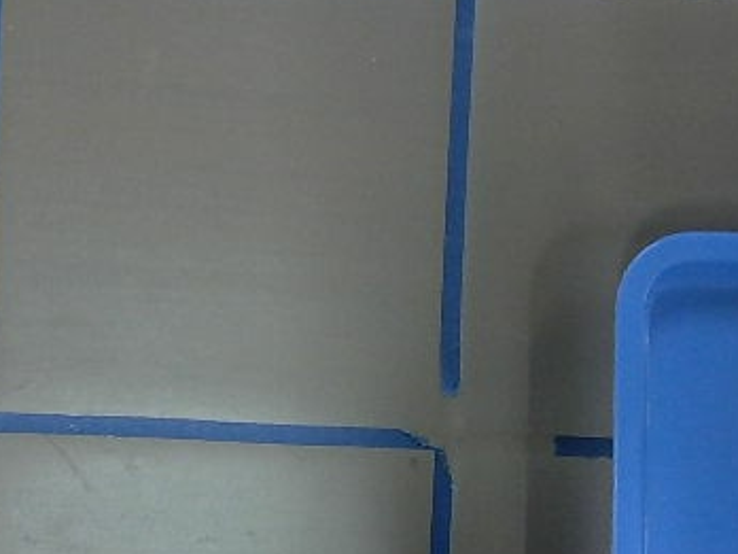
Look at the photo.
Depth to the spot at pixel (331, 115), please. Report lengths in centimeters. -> 50.6 centimetres
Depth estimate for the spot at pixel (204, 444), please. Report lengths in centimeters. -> 49.7 centimetres
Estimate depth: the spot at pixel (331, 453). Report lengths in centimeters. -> 49.8 centimetres
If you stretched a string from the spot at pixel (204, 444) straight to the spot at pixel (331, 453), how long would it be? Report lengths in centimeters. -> 6.5 centimetres
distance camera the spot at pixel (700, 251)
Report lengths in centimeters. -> 47.2 centimetres
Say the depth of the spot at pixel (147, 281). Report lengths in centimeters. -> 50.1 centimetres
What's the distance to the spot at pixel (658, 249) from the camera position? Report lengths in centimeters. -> 47.2 centimetres
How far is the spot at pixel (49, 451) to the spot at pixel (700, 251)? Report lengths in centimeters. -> 33.7 centimetres
